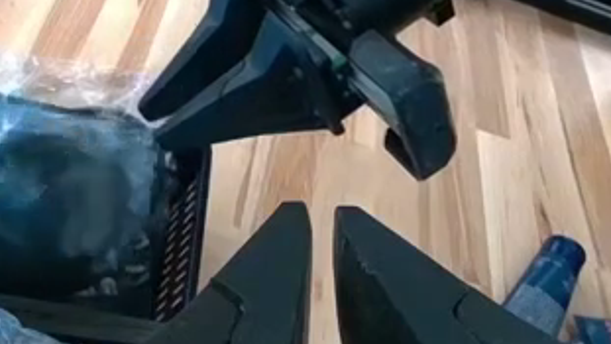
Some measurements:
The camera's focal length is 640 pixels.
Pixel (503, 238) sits 0.47 m from the camera.
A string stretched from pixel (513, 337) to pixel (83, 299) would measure 0.28 m.
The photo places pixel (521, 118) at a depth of 0.56 m.
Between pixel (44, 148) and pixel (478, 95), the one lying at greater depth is pixel (478, 95).
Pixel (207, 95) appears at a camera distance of 0.27 m.
